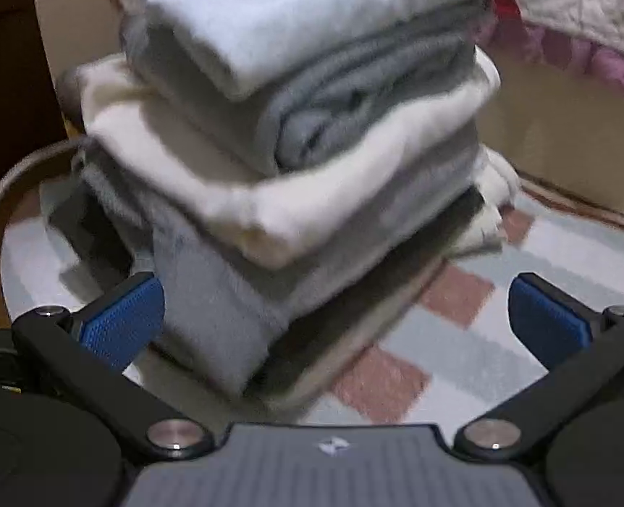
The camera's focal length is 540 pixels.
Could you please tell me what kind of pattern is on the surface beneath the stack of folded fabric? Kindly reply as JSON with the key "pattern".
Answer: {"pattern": "checked"}
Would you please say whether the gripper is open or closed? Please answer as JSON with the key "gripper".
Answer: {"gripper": "open"}
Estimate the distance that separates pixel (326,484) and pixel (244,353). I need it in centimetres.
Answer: 28
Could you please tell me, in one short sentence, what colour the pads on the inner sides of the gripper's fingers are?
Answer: The pads on the gripper's fingers are blue.
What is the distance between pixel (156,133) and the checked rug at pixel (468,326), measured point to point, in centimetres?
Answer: 33
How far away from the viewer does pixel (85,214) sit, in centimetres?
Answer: 48
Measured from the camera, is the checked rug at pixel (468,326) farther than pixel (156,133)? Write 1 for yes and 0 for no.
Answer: 1
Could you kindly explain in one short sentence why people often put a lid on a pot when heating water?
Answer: A lid keeps the heat in, so the water boils faster.
